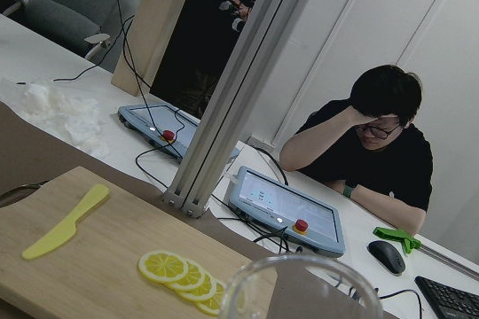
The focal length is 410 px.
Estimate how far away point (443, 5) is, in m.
2.238
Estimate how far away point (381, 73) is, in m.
1.174
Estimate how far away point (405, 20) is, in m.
2.288
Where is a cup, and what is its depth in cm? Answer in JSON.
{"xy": [294, 306], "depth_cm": 21.8}
